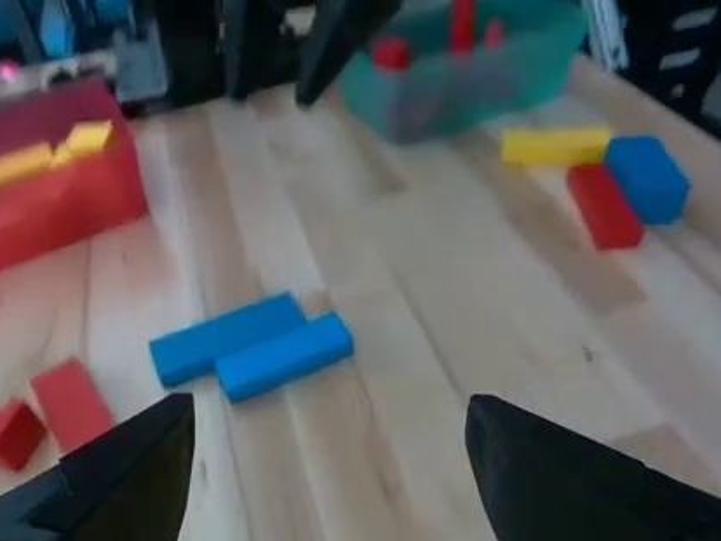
For a robot that picked up the blue block at (293, 355), which way would it carry it to reach the red block at (610, 218), left or right in the frame?
Answer:
Right
If the red block at (610, 218) is your reference, is the blue block at (293, 355) up or down in this image?
Answer:
Down
Does the gripper overshoot the red block at (610, 218) with its fingertips when it advances 20 cm in its pointing direction? (yes/no)
Answer:
No
